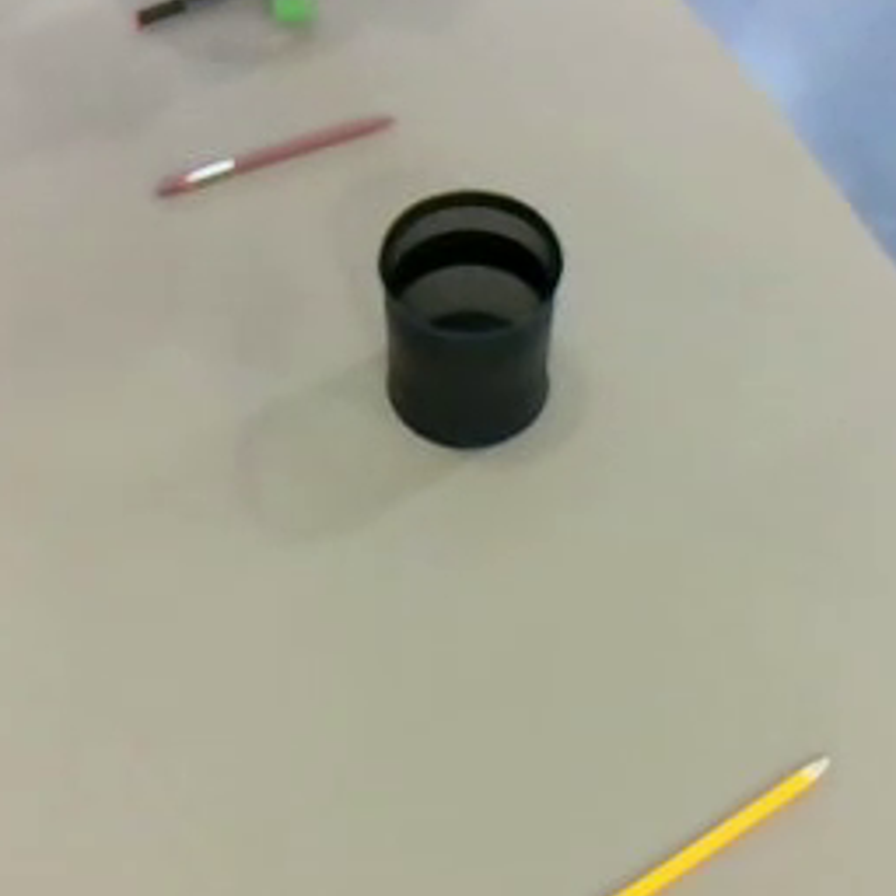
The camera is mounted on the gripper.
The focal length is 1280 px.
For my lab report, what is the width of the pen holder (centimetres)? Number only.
7.2
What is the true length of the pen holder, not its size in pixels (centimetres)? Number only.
12.1
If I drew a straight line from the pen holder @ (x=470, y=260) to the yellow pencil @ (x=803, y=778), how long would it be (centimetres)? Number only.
28.9
